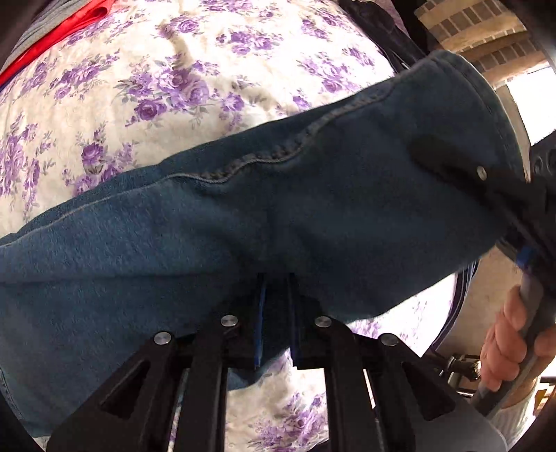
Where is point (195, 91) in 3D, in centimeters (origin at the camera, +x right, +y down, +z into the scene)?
(-5.7, -9.6, 12.1)

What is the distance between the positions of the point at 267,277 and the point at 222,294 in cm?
2.6

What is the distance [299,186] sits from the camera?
0.109 meters

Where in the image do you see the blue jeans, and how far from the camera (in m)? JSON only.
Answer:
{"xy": [278, 216], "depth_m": 0.113}

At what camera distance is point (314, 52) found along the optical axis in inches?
6.66

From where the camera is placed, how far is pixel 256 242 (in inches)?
4.37

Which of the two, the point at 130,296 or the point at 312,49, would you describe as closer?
the point at 130,296

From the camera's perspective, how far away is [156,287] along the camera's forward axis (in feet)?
0.310

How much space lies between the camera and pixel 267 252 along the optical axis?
11.3 centimetres

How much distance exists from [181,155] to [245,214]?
1.85 inches

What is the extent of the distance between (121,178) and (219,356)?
0.321ft

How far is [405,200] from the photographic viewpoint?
0.096 m

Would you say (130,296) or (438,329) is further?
(438,329)

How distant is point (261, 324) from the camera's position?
0.253 ft

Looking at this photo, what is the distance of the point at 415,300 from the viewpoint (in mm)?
185

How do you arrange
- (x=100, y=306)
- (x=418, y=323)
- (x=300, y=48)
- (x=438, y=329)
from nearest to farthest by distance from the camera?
(x=100, y=306)
(x=300, y=48)
(x=418, y=323)
(x=438, y=329)

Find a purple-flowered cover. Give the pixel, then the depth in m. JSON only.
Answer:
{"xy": [156, 80], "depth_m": 0.108}

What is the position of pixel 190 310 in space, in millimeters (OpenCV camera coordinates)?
(-45, 43, 100)

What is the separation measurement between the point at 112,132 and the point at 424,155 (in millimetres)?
179
